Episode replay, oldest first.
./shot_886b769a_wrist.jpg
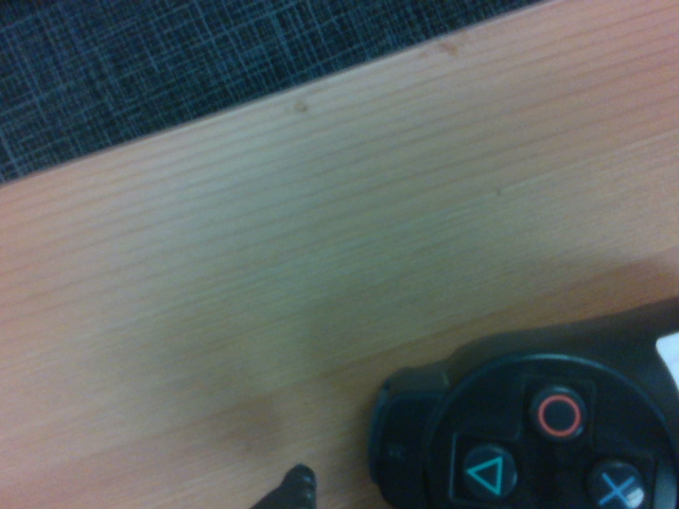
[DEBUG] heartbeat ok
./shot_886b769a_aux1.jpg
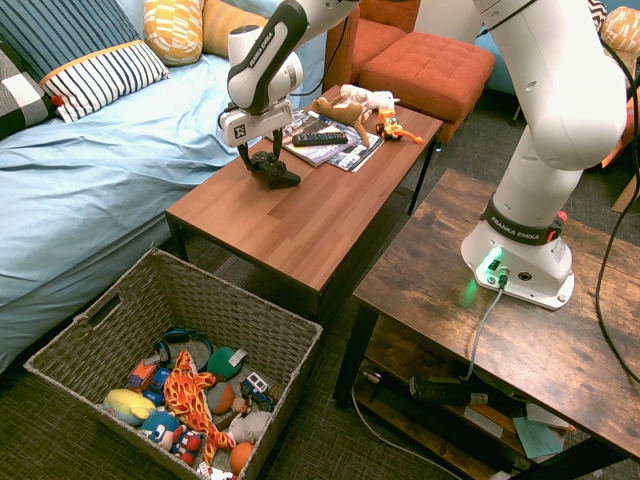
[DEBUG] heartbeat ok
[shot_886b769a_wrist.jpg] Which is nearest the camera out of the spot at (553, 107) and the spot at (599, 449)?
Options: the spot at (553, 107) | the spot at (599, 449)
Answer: the spot at (599, 449)
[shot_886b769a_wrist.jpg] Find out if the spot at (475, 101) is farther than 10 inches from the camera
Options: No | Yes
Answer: No
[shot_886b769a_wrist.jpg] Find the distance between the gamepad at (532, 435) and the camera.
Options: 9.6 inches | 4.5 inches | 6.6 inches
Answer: 4.5 inches
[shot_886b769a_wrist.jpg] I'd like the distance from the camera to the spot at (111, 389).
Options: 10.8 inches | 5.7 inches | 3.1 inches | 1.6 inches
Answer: 5.7 inches
